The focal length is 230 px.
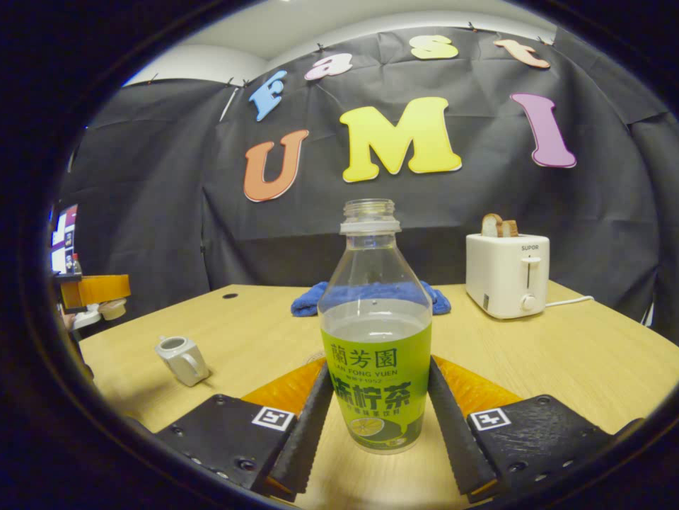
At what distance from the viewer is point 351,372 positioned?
0.103 m

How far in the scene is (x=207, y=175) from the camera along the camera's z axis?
3.481 ft

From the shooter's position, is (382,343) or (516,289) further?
(516,289)

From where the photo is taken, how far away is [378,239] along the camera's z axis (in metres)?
0.114

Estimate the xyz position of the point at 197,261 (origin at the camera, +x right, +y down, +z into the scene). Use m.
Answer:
(-0.696, 0.016, 0.982)

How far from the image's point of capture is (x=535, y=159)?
1.399 ft

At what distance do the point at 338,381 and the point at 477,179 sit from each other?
0.647m

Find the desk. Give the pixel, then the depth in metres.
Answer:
(565,355), 0.167 metres

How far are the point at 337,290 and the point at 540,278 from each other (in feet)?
1.263

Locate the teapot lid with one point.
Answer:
[114,309]

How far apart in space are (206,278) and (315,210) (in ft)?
2.273

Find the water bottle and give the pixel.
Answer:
(376,333)

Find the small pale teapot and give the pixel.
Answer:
(180, 358)

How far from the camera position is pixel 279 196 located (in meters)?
0.834

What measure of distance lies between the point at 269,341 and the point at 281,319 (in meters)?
0.105

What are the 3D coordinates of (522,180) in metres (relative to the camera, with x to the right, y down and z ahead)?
(0.483, -0.254, 0.465)

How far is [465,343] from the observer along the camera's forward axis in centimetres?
27.7

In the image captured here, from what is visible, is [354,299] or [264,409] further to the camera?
[354,299]

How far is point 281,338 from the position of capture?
36.1cm

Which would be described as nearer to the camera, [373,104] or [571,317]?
[571,317]

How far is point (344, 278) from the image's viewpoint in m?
0.115
